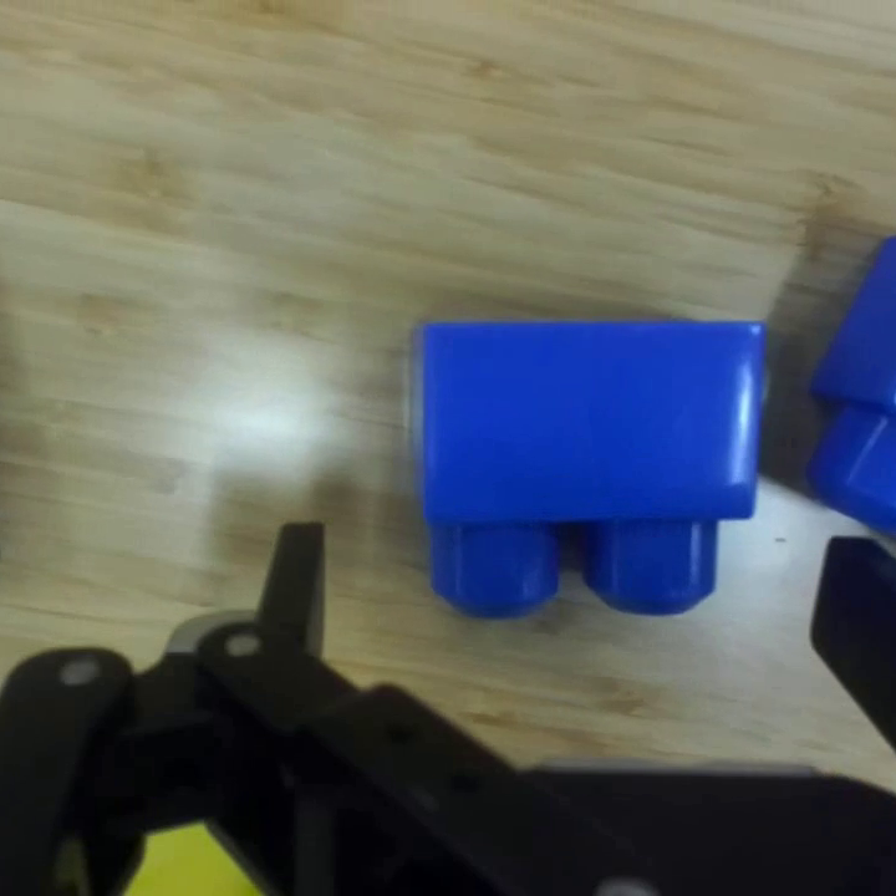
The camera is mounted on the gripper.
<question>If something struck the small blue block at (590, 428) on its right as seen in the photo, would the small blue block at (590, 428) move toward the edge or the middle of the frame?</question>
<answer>the middle</answer>
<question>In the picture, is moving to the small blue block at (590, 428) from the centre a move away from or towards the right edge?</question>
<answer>towards</answer>
